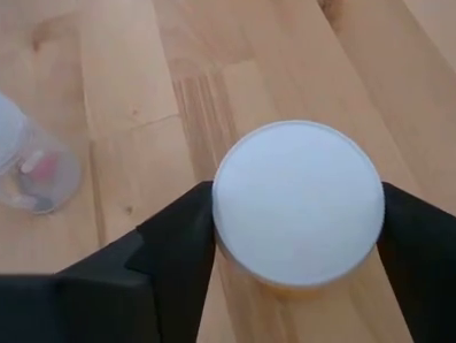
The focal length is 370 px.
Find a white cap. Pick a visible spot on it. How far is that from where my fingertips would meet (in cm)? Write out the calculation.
Where the fingertips would meet: pixel (293, 205), depth ≈ 11.0 cm
White cap: pixel (298, 191), depth ≈ 9.3 cm
Forward = object depth − fingertip depth = 9.3 − 11.0 = -1.7 cm
Right of the fingertips ≈ 0.0 cm
Down from the fingertips ≈ -0.6 cm
Total distance = √(forward² + right² + down²) = √((-1.7)² + 0.0² + (-0.6)²) = 1.8 cm
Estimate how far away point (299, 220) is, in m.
0.090
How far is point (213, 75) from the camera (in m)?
0.197
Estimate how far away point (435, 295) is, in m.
0.074
